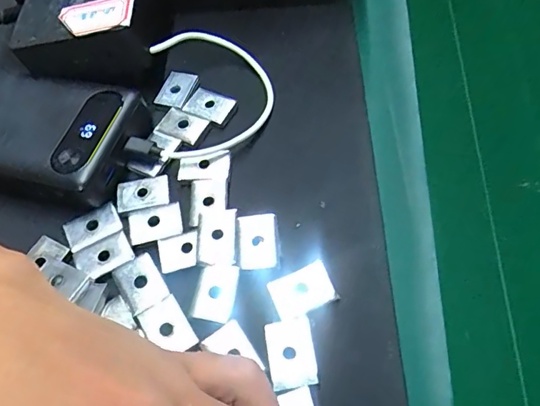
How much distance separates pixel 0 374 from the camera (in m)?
0.149

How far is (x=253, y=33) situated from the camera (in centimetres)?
34.7

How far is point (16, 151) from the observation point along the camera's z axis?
257 mm

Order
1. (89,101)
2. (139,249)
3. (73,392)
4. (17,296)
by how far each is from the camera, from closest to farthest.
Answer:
(73,392), (17,296), (139,249), (89,101)

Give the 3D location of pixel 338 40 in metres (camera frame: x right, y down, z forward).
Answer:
(0.044, -0.105, 0.304)

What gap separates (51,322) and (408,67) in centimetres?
24.0

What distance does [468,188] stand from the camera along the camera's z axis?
489 mm

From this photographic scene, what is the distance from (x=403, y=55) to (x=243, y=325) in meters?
0.200

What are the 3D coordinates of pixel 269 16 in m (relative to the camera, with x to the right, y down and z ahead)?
(0.000, -0.137, 0.346)

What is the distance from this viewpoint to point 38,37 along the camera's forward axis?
0.279 meters

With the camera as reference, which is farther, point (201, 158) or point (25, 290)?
point (201, 158)

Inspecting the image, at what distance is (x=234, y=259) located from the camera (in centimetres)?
22.8

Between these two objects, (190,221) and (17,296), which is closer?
(17,296)

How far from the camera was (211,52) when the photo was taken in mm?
313

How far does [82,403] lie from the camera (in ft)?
0.466

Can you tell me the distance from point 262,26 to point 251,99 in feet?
0.266

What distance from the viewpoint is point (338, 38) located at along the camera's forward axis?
0.303 m

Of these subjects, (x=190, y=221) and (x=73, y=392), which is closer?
(x=73, y=392)

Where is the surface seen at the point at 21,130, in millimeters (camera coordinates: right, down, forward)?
(-140, -41, 265)

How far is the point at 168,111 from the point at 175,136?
19mm

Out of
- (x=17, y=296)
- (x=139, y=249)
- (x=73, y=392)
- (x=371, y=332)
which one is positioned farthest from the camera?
(x=139, y=249)

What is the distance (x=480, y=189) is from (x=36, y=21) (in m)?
0.408
